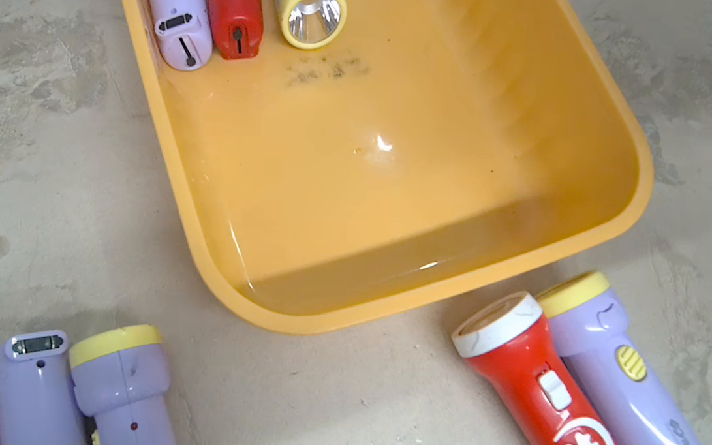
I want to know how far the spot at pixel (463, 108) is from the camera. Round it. 34 centimeters
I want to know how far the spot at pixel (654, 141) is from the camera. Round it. 37 centimeters
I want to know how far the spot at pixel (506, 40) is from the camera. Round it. 34 centimeters
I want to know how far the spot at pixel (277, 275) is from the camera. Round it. 26 centimeters
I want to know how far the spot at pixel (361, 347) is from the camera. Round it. 26 centimeters
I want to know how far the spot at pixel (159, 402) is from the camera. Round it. 19 centimeters
